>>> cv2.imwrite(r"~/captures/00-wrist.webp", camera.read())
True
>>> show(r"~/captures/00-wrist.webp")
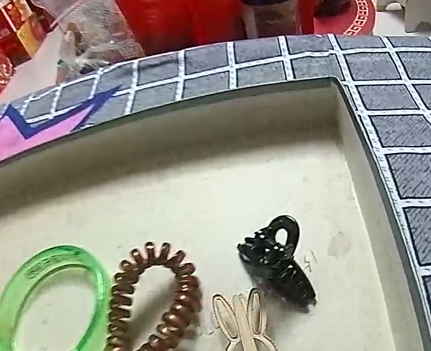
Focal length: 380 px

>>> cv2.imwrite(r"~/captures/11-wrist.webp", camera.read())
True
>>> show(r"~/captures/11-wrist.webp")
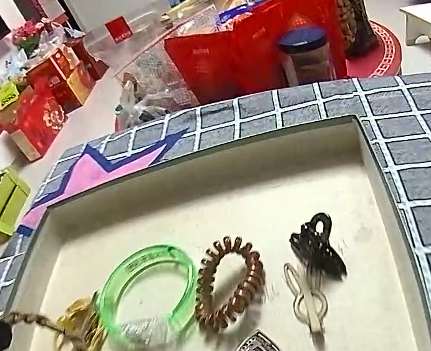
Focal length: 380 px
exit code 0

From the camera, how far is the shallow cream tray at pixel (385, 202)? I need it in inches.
8.6
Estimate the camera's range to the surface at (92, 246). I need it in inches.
12.9
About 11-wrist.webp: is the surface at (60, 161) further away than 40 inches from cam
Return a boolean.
False
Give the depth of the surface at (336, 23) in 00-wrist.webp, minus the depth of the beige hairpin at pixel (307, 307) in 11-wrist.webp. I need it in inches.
21.1
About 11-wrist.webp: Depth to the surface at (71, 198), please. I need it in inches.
13.5
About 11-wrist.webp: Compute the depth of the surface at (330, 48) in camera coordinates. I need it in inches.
28.7
